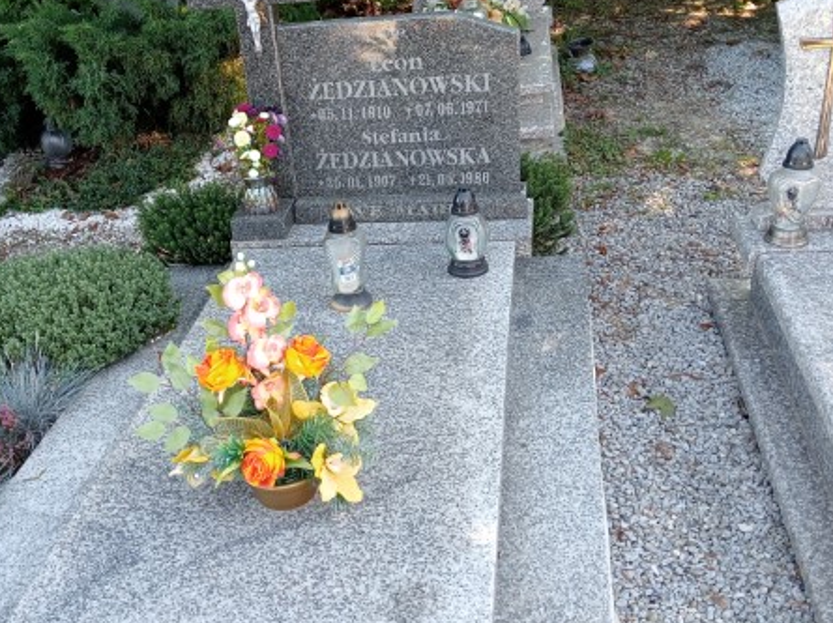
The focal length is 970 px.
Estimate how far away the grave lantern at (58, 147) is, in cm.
426.1
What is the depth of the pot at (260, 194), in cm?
278.0
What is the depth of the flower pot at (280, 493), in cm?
193.2
